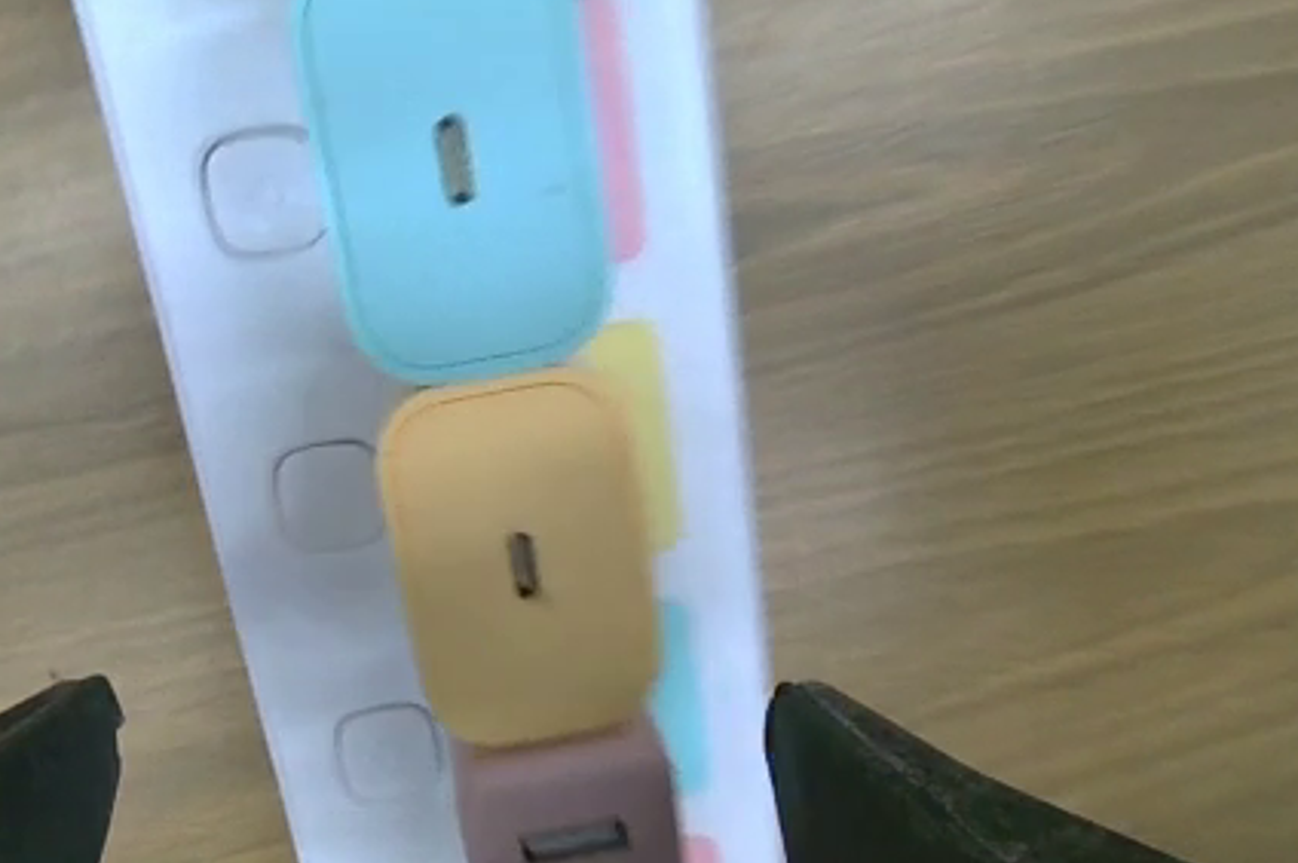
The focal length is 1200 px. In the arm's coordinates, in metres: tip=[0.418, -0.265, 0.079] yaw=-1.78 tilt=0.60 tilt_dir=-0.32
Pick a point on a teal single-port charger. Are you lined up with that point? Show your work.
Teal single-port charger: at (442, 74)
Going straight down, the gripper lands at: (442, 704)
Error right in the image ≈ 0.000 m
Error up in the image ≈ 0.072 m
Image right, in the arm's axes = (cos(yaw), sin(yaw)) = (cos(-1.78), sin(-1.78)) = (-0.208, -0.978)
Image up, in the arm's axes = (-sin(yaw), cos(yaw)) = (0.978, -0.208)
Move = error right × image right + error up × image up = 0.000 × (-0.208, -0.978) + 0.072 × (0.978, -0.208) = (0.070, -0.015) m
New position = tip + move = (0.418, -0.265) + (0.070, -0.015) = (0.488, -0.280) m
Length of the move = √(0.070² + (-0.015)²) = 0.072 m
Lined up (within 0.02 m)? 0.072 ≥ 0.02, so no
